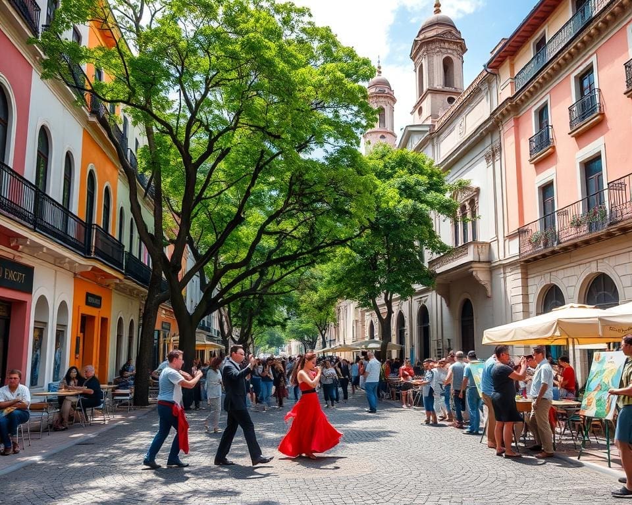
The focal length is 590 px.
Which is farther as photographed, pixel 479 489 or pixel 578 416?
pixel 578 416

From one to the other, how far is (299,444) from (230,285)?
10806mm

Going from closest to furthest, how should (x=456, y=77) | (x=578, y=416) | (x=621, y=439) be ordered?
(x=621, y=439)
(x=578, y=416)
(x=456, y=77)

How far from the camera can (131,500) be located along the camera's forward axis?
6770mm

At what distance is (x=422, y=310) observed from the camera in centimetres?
3606

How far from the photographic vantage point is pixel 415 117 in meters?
40.0

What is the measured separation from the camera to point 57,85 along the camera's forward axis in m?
17.1

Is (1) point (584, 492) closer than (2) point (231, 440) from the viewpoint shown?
Yes

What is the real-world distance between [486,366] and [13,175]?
10810mm

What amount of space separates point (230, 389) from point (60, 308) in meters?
11.2

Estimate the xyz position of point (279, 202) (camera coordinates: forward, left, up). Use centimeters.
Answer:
(2158, 133, 184)

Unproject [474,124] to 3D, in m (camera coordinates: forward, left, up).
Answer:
(28.50, -7.63, 6.17)

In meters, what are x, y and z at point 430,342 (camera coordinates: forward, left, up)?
(33.75, -6.52, -5.13)

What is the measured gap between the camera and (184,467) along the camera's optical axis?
8.69 metres

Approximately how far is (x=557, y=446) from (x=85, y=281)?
15232 millimetres

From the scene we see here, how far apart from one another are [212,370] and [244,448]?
331cm

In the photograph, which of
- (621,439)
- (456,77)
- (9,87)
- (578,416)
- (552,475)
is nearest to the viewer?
(621,439)

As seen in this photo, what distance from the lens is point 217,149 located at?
719 inches

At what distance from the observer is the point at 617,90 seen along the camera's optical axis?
58.9 ft

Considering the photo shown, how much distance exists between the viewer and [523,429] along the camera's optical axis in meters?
11.3

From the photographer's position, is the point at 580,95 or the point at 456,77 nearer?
the point at 580,95

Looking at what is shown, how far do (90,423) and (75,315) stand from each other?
18.9ft

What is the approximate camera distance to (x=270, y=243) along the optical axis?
90.1 feet
